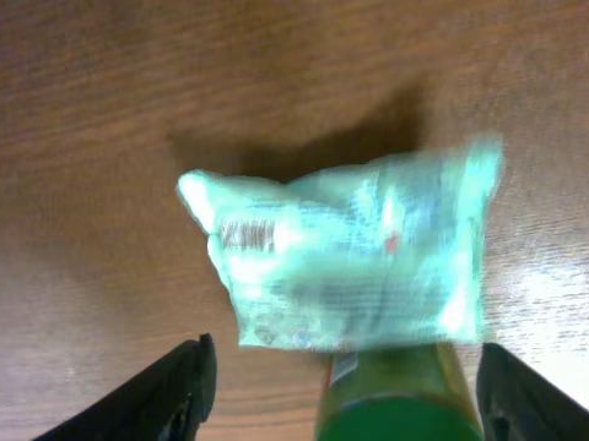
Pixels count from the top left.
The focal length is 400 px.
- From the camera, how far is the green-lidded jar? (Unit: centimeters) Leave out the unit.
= 12.5
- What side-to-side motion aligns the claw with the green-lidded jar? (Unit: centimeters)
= 2.3 right
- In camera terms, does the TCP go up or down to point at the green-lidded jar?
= down
